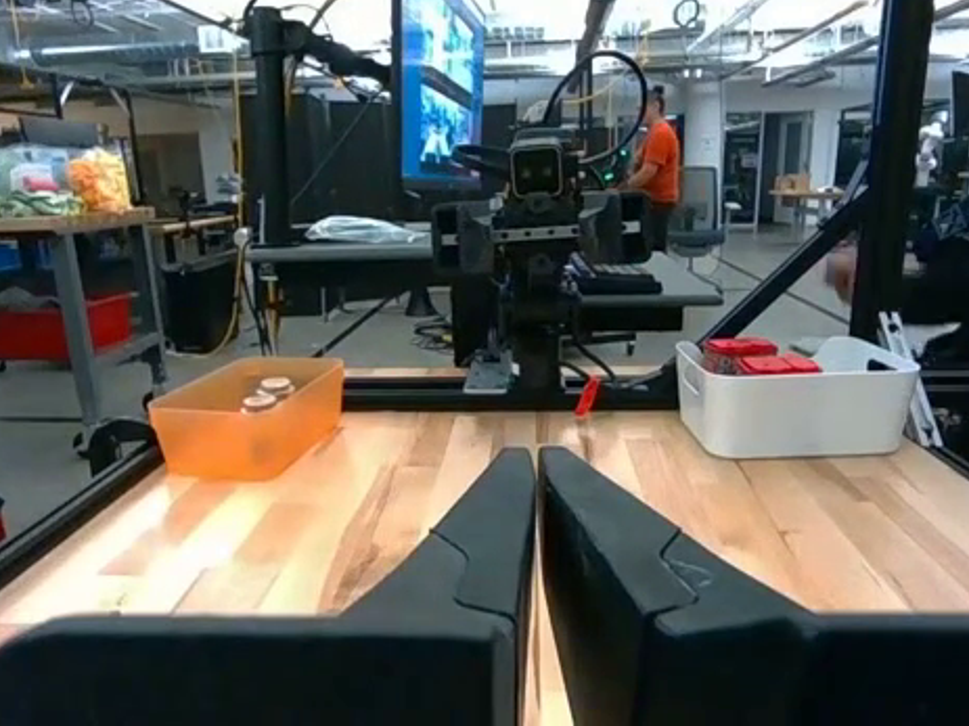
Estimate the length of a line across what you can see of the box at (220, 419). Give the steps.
True span ≈ 18.8 cm
Edge pixels: (151, 419), (337, 419)
Apparent span = 337 − 151 = 186 px
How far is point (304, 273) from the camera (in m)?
1.185
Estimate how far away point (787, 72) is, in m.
4.498
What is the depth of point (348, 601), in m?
0.435
